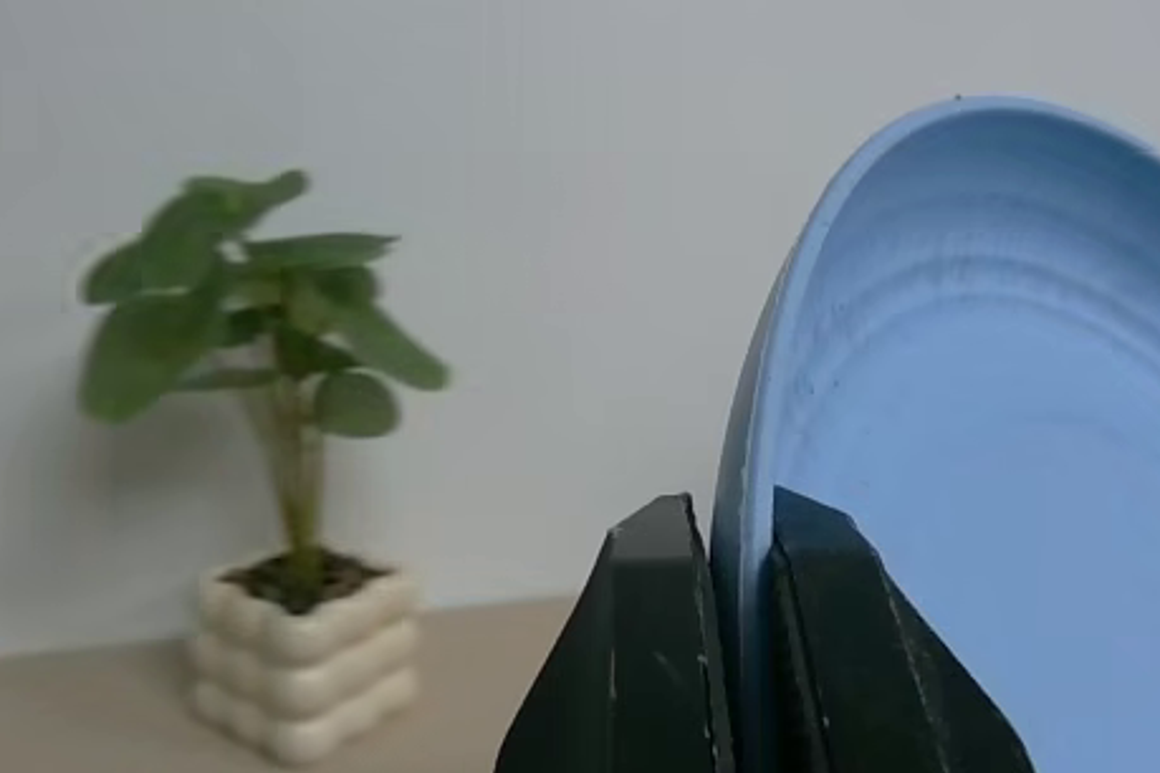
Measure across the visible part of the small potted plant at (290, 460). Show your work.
Physical size ≈ 27.4 cm
Opposite edges: (185, 182), (387, 713)
Apparent size = √((387 − 185)² + (713 − 182)²) = 568 px
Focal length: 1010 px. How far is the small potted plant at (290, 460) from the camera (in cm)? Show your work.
Depth = focal length × physical size / apparent size = 1010 × 27.4 / 568 = 48.7 cm
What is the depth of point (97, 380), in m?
0.414
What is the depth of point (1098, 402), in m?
0.176
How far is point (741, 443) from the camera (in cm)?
8.8
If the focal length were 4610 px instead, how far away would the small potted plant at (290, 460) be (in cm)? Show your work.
Depth = focal length × physical size / apparent size = 4610 × 27.4 / 568 = 222.4 cm
